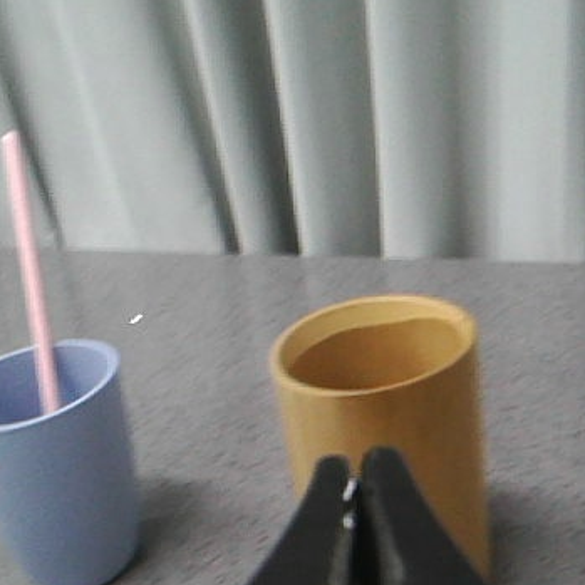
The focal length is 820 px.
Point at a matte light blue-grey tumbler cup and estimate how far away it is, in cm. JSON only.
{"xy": [51, 475], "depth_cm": 35.9}
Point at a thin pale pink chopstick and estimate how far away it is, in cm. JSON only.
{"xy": [10, 141], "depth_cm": 40.8}
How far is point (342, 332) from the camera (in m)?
0.358
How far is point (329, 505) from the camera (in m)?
0.095
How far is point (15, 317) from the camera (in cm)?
72.1
